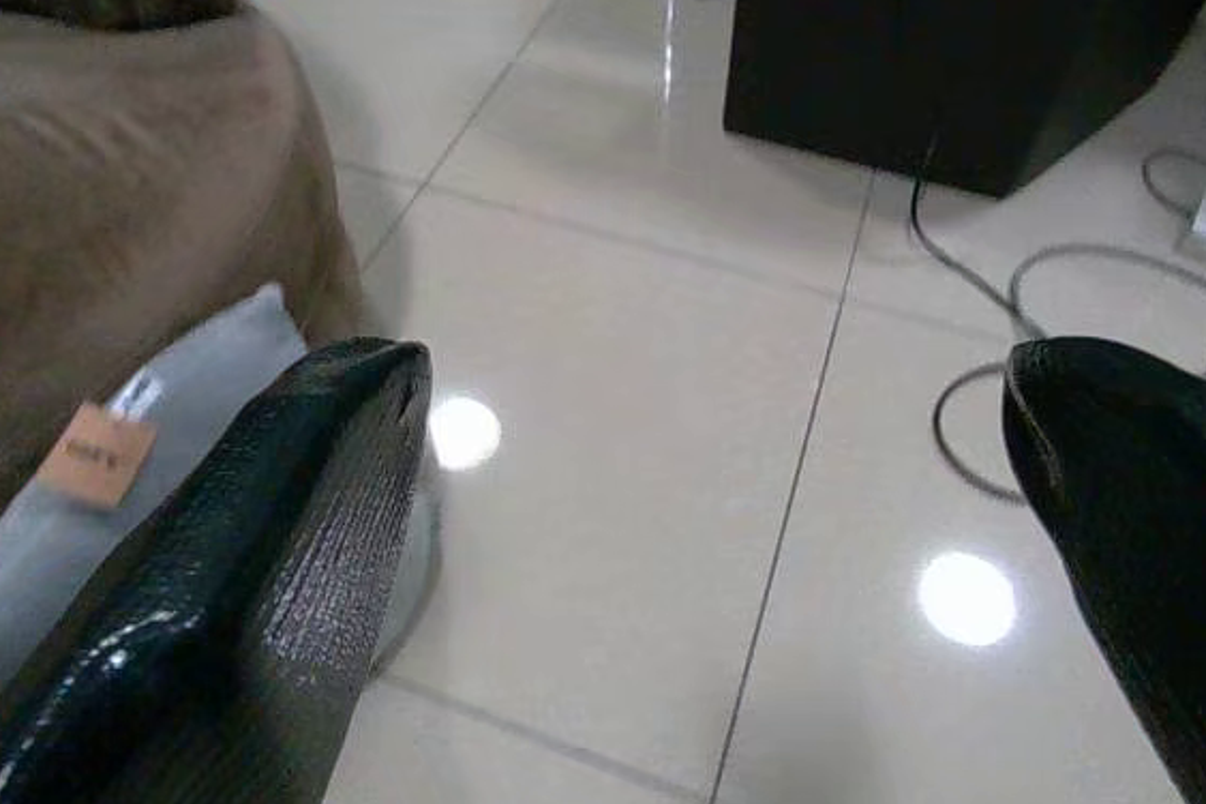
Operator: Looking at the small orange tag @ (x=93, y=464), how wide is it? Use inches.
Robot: approx. 1.7 inches
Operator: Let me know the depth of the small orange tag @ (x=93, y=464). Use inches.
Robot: approx. 18.2 inches
